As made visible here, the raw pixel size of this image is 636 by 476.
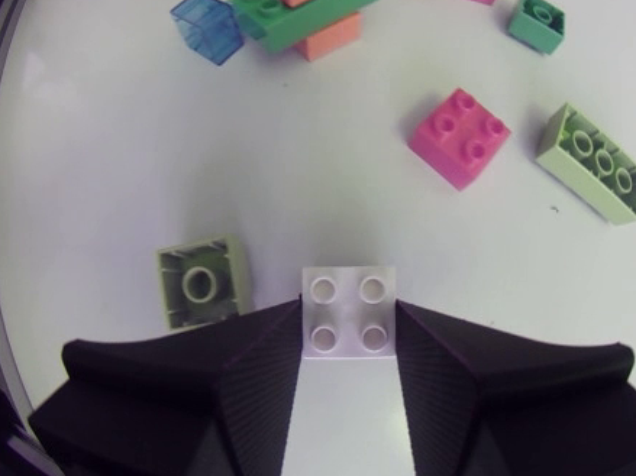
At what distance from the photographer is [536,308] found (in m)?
0.123

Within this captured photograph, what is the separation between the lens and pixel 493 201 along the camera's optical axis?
132 millimetres

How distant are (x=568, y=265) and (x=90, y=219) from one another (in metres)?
0.243

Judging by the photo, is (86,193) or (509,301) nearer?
(509,301)

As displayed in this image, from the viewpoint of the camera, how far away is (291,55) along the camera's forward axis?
15.1 centimetres

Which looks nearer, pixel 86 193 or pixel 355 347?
pixel 355 347

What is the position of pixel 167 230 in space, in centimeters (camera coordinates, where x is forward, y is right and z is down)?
(14.1, -6.9, -0.3)

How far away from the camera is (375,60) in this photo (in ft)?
0.483

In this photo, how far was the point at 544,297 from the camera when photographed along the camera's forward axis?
12.3 centimetres

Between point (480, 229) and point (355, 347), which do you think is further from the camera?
point (480, 229)

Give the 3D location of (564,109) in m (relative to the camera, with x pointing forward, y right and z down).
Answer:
(0.116, 0.116, -0.061)

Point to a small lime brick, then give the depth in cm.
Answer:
(202, 281), 11.7 cm

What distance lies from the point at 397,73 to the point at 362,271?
0.337ft

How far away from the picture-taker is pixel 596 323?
0.118m

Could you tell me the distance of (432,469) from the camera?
0.206 ft

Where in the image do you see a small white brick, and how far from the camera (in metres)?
(348,300), 0.108 metres

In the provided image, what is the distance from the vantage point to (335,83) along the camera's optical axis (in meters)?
0.146

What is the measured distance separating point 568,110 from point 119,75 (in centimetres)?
25.2

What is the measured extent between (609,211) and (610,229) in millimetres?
17
